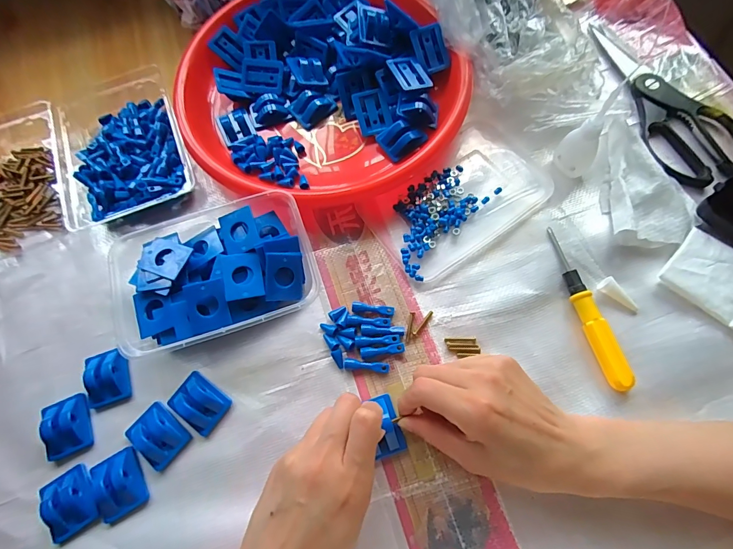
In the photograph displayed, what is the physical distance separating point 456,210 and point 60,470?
402 mm

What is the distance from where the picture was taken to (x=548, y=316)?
0.329 m

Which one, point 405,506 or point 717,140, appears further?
point 717,140

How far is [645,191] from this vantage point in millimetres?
344

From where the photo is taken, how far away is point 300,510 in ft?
0.772

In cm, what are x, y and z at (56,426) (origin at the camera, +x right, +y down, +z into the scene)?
(-24.7, 12.2, 30.9)

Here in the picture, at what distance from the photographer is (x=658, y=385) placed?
30.8 centimetres

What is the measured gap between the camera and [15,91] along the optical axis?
46.4 cm

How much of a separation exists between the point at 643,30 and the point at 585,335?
0.374 metres

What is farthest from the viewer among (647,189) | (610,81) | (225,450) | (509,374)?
(610,81)

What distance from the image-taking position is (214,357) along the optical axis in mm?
338

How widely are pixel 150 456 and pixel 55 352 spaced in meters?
0.141

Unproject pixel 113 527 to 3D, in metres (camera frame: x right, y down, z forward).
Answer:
(-0.194, 0.193, 0.294)

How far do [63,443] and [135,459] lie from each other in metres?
0.059

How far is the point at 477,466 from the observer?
26.6 centimetres

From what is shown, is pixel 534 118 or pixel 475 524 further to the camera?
pixel 534 118

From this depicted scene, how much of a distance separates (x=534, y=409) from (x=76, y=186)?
1.491 feet

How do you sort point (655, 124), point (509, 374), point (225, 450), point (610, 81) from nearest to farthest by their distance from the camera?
point (509, 374)
point (225, 450)
point (655, 124)
point (610, 81)

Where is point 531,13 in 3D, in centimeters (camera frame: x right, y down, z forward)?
(16.7, -26.5, 38.6)

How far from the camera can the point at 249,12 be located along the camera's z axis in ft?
1.442

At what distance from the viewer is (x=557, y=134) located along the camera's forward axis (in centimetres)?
37.3

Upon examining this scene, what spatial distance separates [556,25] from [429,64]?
128mm
